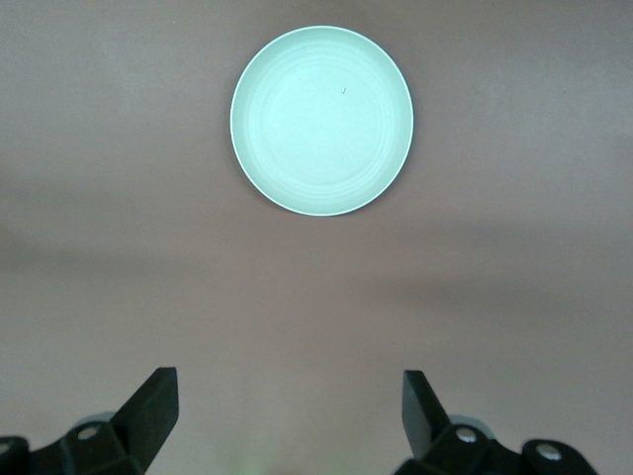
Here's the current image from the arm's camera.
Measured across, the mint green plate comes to 22.5 cm.
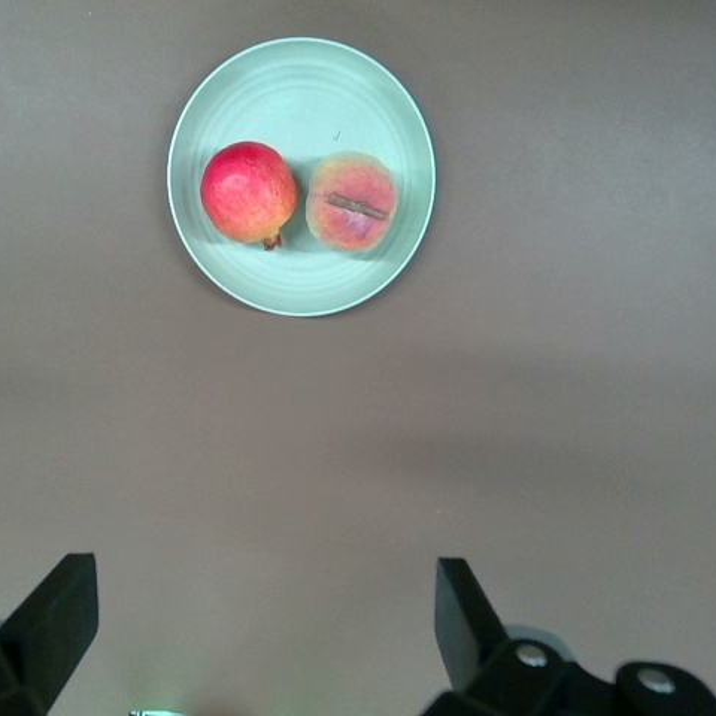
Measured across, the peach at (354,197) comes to 7.3 cm.
